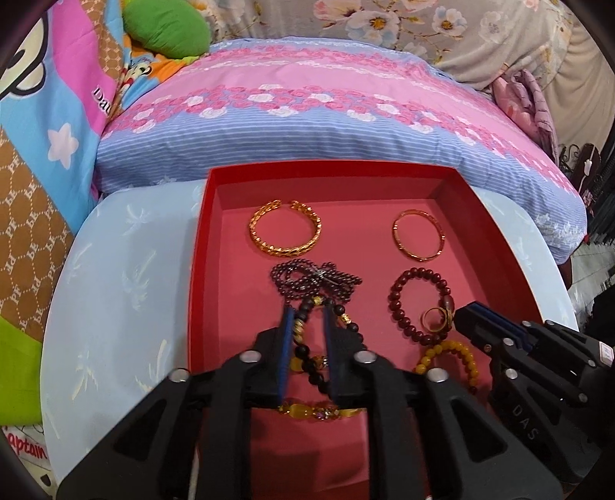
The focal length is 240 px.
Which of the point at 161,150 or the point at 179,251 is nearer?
the point at 179,251

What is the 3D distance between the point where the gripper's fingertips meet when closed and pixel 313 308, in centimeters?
3.2

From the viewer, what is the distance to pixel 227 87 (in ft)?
1.01

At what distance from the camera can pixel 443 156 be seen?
274 millimetres

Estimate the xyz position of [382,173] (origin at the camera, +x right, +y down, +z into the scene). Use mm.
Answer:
(69, -70, 202)

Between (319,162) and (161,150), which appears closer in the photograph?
(319,162)

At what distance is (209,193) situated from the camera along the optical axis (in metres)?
0.16

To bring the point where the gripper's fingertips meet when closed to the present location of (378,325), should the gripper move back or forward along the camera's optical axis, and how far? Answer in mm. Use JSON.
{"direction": "forward", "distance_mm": 28}

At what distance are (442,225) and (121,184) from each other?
1.371ft

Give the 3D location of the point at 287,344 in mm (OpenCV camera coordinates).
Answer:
(-7, 35, 83)

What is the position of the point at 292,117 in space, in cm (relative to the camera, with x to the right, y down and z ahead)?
(-1.8, -15.8, 25.1)

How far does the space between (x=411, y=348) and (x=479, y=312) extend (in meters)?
0.06

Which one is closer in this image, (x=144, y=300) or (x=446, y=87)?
(x=144, y=300)

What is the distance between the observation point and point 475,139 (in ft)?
1.02

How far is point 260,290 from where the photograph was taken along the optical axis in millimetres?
167

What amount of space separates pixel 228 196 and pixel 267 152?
97 millimetres

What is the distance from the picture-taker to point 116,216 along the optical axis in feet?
0.65

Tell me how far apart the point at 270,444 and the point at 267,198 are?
0.19 meters

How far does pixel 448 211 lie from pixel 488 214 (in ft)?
0.18

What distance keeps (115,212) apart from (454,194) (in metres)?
0.38

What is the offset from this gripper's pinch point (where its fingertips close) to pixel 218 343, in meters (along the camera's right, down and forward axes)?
(-0.059, 0.028, 0.012)

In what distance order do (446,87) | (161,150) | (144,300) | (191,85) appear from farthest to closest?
(446,87) > (191,85) > (161,150) > (144,300)

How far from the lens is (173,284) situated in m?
0.17

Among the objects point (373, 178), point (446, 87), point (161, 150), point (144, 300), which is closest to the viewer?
point (144, 300)

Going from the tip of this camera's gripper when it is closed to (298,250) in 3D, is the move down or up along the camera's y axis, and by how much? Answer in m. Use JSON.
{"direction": "up", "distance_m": 0.034}

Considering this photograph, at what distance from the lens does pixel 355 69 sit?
1.517ft

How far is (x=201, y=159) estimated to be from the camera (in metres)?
0.25
